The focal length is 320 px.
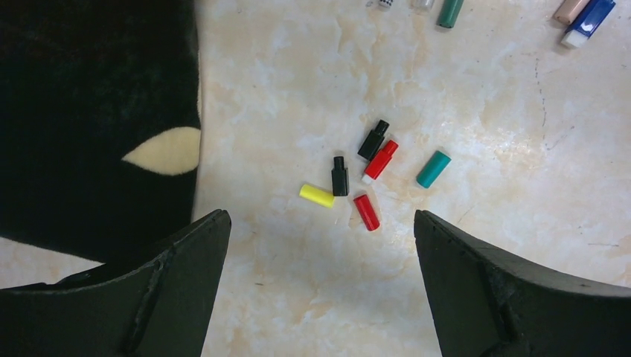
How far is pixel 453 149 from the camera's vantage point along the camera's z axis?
0.257 meters

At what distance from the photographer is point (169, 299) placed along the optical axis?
0.092 m

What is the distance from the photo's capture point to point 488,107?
0.244 meters

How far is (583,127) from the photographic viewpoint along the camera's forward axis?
0.233 metres

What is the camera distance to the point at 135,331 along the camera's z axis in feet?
0.245

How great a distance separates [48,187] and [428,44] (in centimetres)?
28.4

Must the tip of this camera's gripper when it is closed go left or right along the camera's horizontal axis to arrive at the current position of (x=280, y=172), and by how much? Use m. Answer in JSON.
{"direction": "left", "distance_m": 0.036}

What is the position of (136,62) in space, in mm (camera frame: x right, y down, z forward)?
(-134, -85, 232)

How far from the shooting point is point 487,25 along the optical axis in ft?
0.763

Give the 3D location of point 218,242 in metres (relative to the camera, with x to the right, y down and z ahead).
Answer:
(-0.043, 0.027, 0.135)

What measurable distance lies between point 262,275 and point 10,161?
0.213 metres

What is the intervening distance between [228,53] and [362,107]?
0.127 meters

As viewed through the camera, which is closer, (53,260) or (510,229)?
(510,229)

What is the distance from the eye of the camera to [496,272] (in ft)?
0.262

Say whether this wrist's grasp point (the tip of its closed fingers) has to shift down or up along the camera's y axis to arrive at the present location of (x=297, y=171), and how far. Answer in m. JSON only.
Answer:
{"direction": "up", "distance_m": 0.026}

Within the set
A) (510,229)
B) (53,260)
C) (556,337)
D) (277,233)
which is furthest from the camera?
(53,260)

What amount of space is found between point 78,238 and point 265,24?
222 millimetres

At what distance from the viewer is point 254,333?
0.341m

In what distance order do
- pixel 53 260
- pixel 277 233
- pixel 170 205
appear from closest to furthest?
pixel 170 205, pixel 277 233, pixel 53 260

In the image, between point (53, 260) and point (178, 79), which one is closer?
point (178, 79)

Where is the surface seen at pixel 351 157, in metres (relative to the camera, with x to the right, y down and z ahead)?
(0.026, -0.018, 0.276)

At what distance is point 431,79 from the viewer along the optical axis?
9.80 inches

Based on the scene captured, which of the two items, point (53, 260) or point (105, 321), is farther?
point (53, 260)

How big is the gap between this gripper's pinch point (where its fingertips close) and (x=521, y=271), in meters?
0.086

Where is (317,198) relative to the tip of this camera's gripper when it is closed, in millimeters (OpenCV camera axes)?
(-3, -2, 133)

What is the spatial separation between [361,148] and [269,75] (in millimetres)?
101

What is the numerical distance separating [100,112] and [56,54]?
41mm
